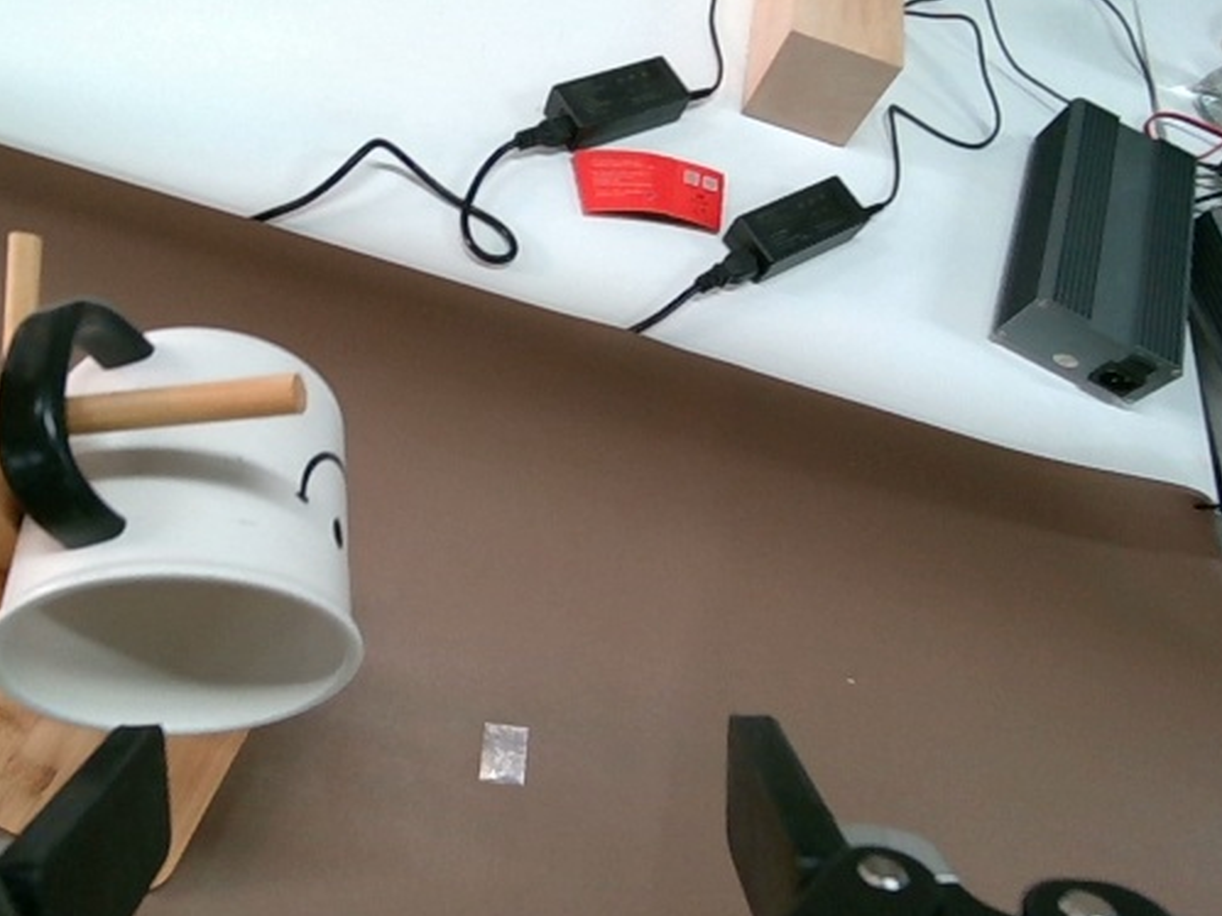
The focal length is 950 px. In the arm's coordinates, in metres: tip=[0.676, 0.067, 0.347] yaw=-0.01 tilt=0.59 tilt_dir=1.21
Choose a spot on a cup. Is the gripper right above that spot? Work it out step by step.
Cup: at (189, 571)
Where the gripper would land: (342, 820)
Gap right in the image ≈ -0.054 m
Gap up in the image ≈ 0.042 m
Image right, in the arm's axes = (cos(yaw), sin(yaw)) = (cos(-0.01), sin(-0.01)) = (1.000, -0.010)
Image up, in the arm's axes = (-sin(yaw), cos(yaw)) = (0.010, 1.000)
Move = gap right × image right + gap up × image up = -0.054 × (1.000, -0.010) + 0.042 × (0.010, 1.000) = (-0.054, 0.043) m
Target = tip + move = (0.676, 0.067) + (-0.054, 0.043) = (0.622, 0.110) m
Length of the move = √((-0.054)² + 0.043²) = 0.069 m
Lined up (within 0.02 m)? 0.069 ≥ 0.02, so no
